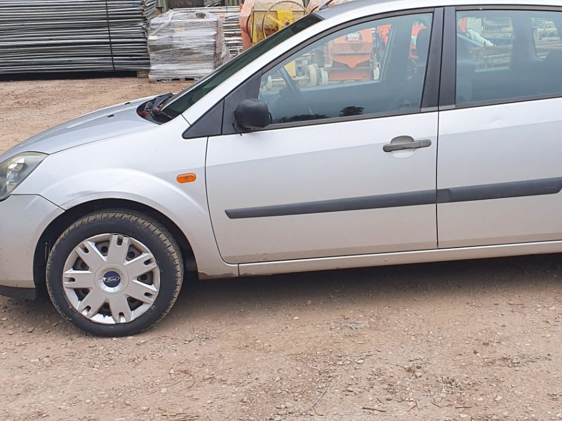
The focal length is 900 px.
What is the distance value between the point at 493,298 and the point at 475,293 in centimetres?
13

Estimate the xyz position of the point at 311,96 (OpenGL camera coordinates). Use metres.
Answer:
(0.16, 0.59, -4.71)

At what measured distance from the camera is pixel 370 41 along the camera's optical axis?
4767mm

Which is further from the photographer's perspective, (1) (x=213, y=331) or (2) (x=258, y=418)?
(1) (x=213, y=331)

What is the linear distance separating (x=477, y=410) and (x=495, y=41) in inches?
80.8

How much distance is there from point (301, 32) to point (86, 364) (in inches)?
79.0

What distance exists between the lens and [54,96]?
1622 centimetres

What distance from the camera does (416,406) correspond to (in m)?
3.83

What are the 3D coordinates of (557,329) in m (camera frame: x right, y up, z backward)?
(1.40, -0.61, -4.48)

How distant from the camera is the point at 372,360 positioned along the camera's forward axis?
4306 mm

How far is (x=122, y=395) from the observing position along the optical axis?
4150mm

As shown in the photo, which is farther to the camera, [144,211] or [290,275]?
[290,275]

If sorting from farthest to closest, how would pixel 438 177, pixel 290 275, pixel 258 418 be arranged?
pixel 290 275
pixel 438 177
pixel 258 418

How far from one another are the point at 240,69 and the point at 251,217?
2.61 feet

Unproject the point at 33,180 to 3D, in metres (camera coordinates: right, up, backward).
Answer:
(-1.23, 0.15, -4.70)

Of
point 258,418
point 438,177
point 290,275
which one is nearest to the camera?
point 258,418

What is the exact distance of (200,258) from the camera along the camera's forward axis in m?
4.75

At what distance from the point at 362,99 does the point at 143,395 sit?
1.83 metres

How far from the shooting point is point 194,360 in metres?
4.44

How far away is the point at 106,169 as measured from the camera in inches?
183

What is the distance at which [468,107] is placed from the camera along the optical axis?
15.3ft

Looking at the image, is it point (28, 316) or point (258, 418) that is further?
point (28, 316)

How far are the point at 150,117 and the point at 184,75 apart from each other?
42.0 ft
